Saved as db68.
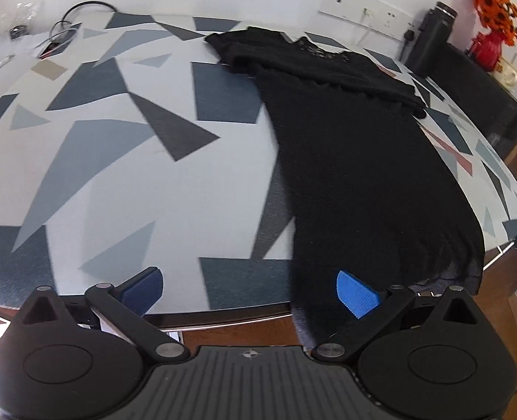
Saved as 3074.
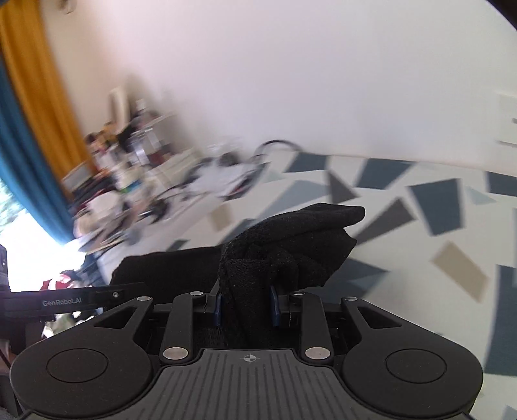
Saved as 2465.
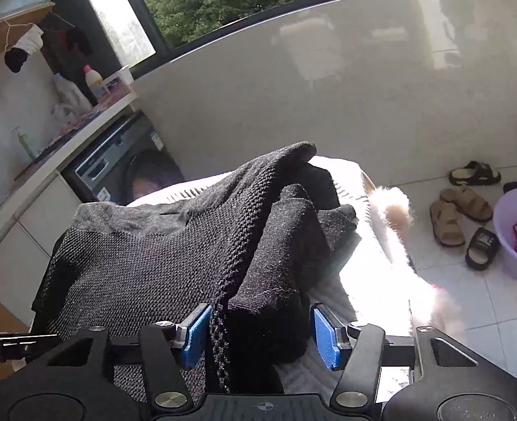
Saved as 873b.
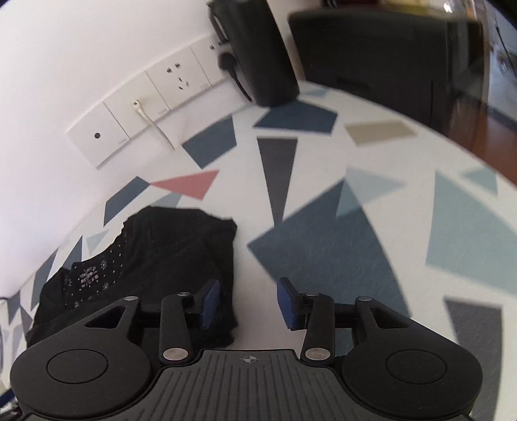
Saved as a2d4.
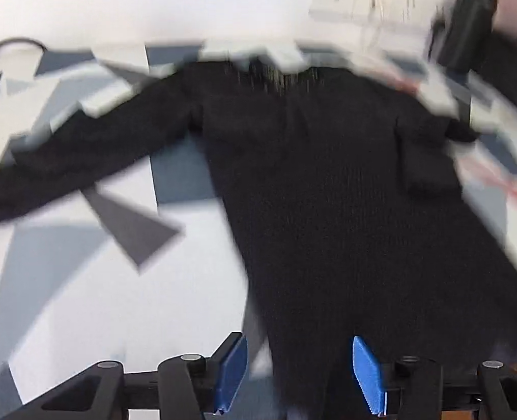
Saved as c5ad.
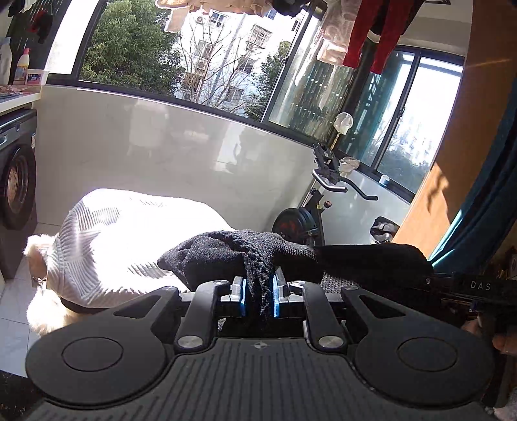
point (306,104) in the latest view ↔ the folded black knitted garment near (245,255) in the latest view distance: 1985 millimeters
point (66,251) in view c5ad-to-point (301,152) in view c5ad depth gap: 1714 millimeters
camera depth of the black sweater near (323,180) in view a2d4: 352 millimeters
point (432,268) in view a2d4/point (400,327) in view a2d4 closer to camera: point (400,327) in view a2d4
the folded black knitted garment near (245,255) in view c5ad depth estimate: 137 millimeters
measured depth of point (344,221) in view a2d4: 316 millimeters
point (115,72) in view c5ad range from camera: 1217 millimeters
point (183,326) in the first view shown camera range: 152 millimeters
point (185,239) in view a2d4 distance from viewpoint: 292 millimeters
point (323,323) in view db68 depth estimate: 173 millimeters
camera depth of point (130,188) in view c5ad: 1578 millimeters
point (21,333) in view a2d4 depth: 218 millimeters
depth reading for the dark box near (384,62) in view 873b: 228 millimeters
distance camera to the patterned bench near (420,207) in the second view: 295 millimeters
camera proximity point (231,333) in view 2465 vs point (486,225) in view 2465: point (231,333) in view 2465
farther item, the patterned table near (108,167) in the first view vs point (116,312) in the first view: the patterned table near (108,167) in the first view
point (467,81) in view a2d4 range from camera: 702 millimeters
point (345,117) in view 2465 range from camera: 1407 millimeters
